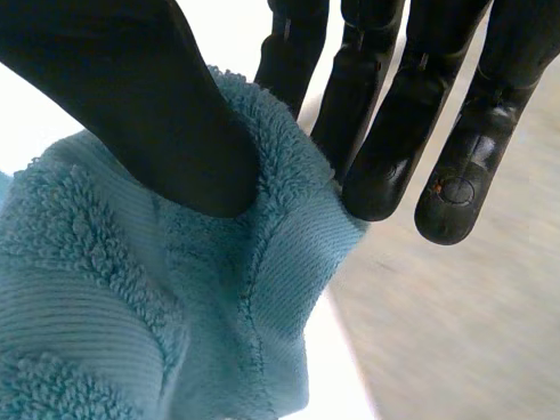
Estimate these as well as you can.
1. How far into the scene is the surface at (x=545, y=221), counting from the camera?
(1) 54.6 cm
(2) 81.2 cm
(1) 54.6 cm
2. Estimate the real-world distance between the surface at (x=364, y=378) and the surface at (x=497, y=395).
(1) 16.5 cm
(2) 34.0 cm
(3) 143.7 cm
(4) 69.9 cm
(1) 16.5 cm
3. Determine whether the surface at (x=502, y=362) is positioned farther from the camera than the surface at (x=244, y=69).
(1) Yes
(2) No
(2) No
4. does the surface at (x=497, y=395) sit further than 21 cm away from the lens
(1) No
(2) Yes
(2) Yes
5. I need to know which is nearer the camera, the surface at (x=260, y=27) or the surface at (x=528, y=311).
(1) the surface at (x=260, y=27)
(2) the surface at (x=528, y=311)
(2) the surface at (x=528, y=311)
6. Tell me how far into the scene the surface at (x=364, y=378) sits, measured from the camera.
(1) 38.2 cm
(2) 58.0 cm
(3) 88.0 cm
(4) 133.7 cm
(2) 58.0 cm
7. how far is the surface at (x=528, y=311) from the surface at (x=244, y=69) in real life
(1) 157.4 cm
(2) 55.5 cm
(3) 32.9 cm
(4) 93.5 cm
(2) 55.5 cm
